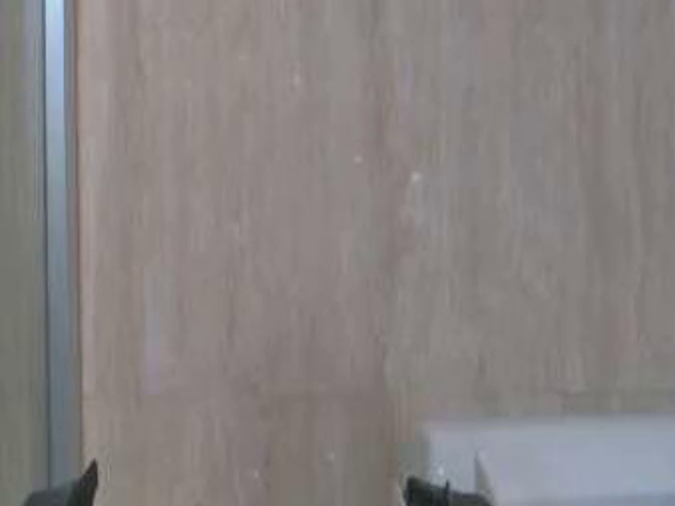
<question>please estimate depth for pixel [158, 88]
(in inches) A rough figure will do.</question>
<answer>about 29 in</answer>
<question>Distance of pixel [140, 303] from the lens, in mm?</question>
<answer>about 733 mm</answer>
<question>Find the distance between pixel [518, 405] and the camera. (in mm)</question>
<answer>about 775 mm</answer>
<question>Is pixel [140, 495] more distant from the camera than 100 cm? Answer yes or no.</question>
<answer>no</answer>
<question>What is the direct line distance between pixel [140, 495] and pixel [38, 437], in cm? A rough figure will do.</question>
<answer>about 13 cm</answer>
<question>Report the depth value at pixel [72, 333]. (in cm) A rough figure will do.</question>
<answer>about 70 cm</answer>
